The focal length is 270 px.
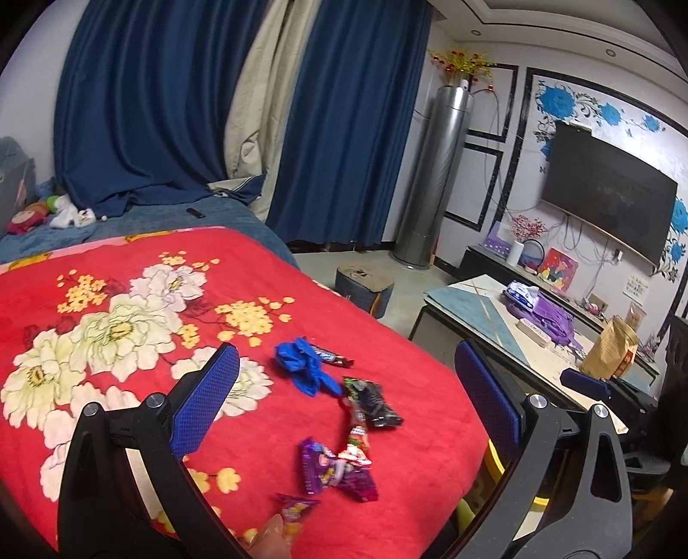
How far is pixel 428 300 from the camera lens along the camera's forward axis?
933 mm

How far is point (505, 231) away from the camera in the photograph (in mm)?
1981

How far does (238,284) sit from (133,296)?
18.6 centimetres

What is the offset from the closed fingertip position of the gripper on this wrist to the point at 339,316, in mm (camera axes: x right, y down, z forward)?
(-7, 34, 294)

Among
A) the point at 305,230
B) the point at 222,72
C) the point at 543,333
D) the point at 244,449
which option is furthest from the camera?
the point at 305,230

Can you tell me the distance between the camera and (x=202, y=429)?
2.72 inches

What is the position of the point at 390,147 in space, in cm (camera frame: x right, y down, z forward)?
(38.6, -105.3, 200.5)

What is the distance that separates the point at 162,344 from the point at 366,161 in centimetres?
206.5

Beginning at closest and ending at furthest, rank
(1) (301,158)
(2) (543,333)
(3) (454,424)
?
(3) (454,424), (2) (543,333), (1) (301,158)

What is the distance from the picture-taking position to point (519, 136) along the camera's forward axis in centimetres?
174.5

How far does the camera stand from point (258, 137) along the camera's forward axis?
1402 mm

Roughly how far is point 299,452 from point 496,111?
2800mm

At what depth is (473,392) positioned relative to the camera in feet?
0.283

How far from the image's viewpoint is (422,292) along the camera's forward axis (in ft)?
6.610

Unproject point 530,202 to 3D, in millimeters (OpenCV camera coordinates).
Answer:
(1591, -606, 1790)

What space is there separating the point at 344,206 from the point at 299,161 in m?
0.579

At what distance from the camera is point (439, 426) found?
256 millimetres

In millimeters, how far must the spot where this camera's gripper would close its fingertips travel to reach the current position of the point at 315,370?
165

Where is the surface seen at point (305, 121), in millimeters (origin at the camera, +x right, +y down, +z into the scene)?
(-261, -1026, 1568)

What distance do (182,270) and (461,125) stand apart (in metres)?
2.422

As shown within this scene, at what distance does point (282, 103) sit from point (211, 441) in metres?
1.712

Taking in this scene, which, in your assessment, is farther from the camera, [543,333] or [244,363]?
[543,333]

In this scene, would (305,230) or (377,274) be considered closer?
(377,274)

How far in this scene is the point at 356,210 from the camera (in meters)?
2.208

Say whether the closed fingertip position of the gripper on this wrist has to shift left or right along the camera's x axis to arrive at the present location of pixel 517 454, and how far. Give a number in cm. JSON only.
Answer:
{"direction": "right", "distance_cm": 4.6}

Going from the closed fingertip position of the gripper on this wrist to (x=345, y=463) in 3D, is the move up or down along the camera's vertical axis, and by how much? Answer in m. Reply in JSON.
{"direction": "down", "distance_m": 0.122}

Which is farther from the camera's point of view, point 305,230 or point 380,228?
point 380,228
